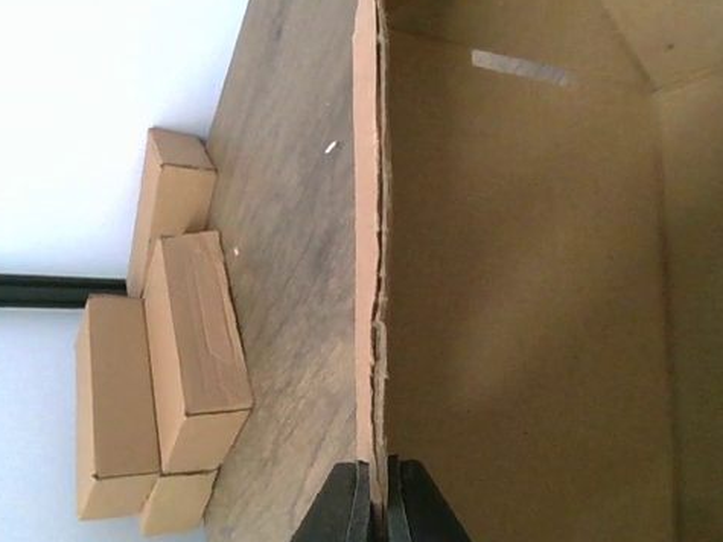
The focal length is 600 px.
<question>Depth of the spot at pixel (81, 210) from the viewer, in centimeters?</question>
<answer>Approximately 66.7 centimeters.</answer>
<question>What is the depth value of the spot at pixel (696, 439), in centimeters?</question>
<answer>About 14.4 centimeters from the camera.</answer>
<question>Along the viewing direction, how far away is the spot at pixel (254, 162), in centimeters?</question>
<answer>Roughly 48.4 centimeters.</answer>
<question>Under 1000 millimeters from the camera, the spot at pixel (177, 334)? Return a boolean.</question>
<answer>true</answer>
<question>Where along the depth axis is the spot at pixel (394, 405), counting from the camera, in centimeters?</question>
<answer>I'd say 11.8 centimeters.</answer>
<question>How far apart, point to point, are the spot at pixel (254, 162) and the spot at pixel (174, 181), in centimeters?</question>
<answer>Approximately 11.9 centimeters.</answer>
